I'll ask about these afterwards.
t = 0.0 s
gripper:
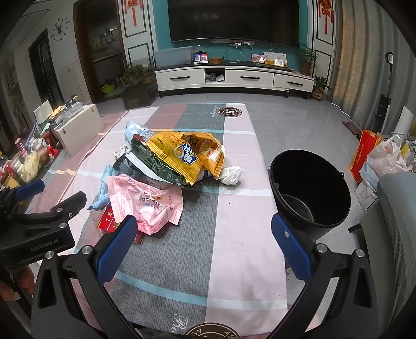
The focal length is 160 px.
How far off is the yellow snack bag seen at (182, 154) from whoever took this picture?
Approx. 254 mm.
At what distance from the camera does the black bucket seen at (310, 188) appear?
Approx. 399 mm.
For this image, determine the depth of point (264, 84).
Approx. 1684 mm.
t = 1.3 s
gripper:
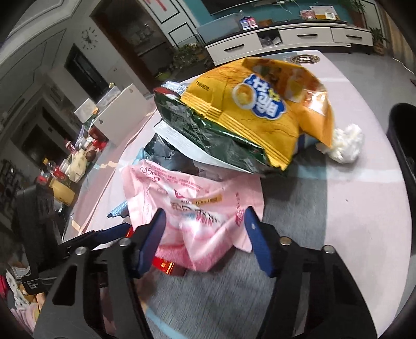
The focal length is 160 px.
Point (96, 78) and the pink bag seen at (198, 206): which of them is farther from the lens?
Point (96, 78).
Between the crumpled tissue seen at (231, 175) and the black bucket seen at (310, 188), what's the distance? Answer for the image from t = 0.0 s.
Approx. 284 mm.
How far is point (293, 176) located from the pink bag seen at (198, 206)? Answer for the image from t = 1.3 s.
Approx. 92 mm.
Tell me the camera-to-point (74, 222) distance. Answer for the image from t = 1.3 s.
Approx. 296 mm.
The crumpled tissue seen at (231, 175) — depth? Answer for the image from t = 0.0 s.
Approx. 301 mm.
